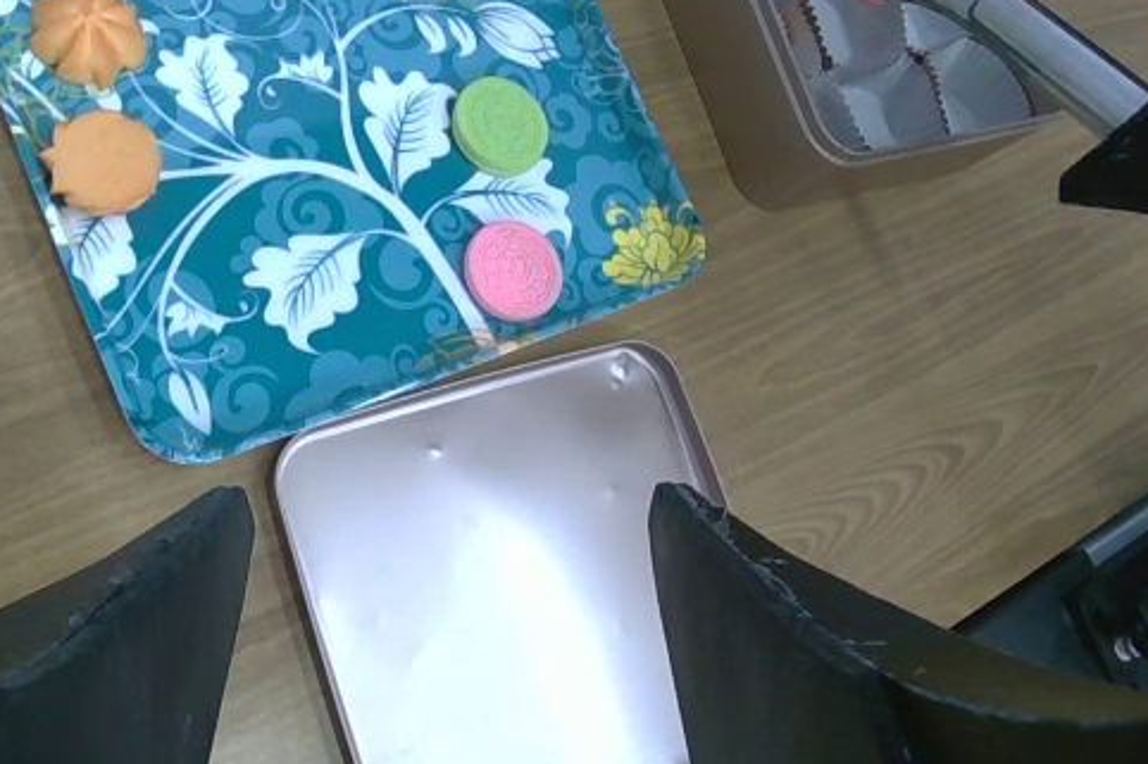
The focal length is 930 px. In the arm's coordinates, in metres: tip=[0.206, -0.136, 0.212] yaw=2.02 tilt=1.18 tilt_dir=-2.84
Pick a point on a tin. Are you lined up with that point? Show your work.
Tin: at (715, 41)
Where the gripper would land if lowered straight down: (261, 590)
Gap right in the picture ~ 0.202 m
Gap up in the picture ~ 0.265 m
Picture right, in the arm's axes = (cos(yaw), sin(yaw)) = (cos(2.02), sin(2.02)) = (-0.434, 0.901)
Picture up, in the arm's axes = (-sin(yaw), cos(yaw)) = (-0.901, -0.434)
Move = gap right * picture right + gap up * picture up = 0.202 * (-0.434, 0.901) + 0.265 * (-0.901, -0.434) = (-0.326, 0.067) m
Target = tip + move = (0.206, -0.136) + (-0.326, 0.067) = (-0.120, -0.069) m
Length of the move = sqrt((-0.326)**2 + 0.067**2) = 0.333 m
Lined up (within 0.02 m)? 0.333 >= 0.02, so no
